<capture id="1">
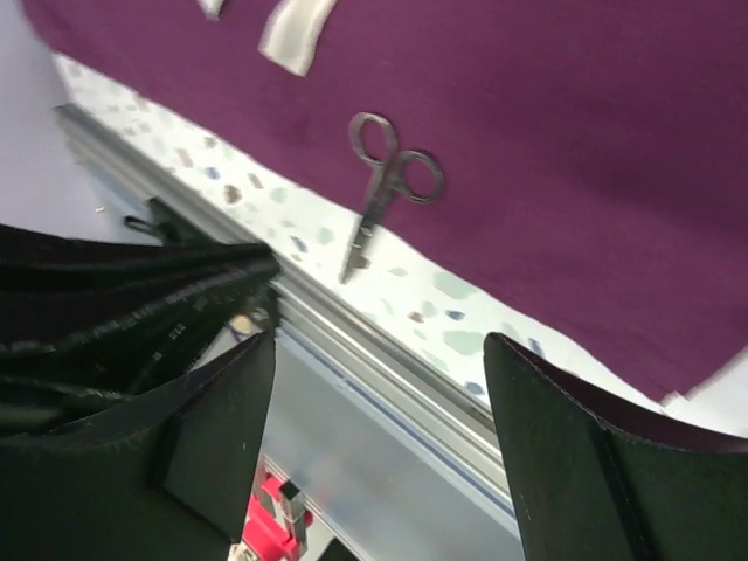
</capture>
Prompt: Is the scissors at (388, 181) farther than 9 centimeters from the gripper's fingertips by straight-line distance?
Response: yes

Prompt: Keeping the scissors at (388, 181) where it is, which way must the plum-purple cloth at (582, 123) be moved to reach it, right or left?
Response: left

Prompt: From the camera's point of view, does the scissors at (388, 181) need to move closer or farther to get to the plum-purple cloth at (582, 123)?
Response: closer

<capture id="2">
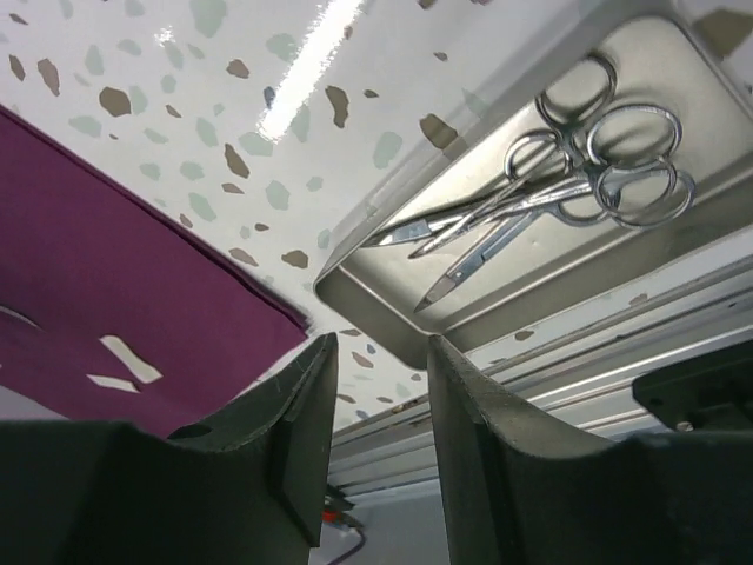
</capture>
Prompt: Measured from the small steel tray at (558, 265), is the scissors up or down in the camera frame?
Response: up

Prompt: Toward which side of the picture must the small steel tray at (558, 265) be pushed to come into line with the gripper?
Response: left

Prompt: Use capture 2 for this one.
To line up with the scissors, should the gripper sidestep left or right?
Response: right

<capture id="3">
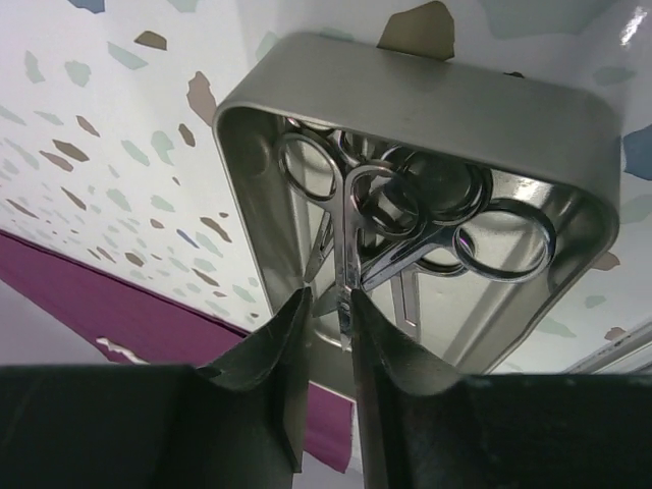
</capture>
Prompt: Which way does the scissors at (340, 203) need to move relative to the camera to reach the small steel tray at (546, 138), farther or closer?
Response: closer

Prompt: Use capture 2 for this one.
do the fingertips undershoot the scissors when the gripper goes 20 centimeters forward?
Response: no

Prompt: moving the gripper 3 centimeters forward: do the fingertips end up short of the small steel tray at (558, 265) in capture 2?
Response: yes

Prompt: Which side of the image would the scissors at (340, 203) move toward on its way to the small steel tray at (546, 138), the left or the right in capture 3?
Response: right

